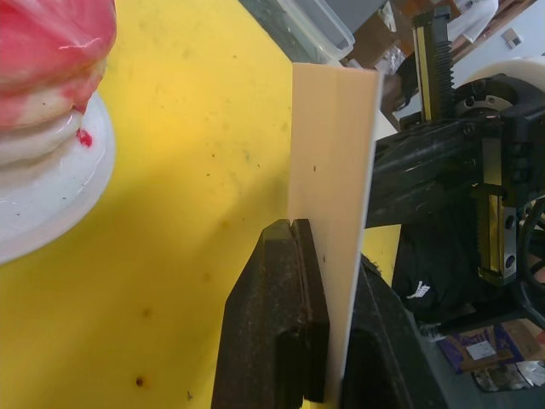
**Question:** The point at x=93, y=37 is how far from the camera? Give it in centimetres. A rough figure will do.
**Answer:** Around 9 centimetres

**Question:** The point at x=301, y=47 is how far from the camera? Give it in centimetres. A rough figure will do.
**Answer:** Around 38 centimetres

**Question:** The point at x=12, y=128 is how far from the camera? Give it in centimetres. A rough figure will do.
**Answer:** Around 9 centimetres

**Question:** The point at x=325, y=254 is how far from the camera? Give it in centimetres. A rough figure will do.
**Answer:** Around 7 centimetres

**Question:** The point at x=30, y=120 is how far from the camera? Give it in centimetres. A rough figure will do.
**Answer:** Around 9 centimetres

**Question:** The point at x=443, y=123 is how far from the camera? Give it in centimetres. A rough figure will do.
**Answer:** Around 13 centimetres

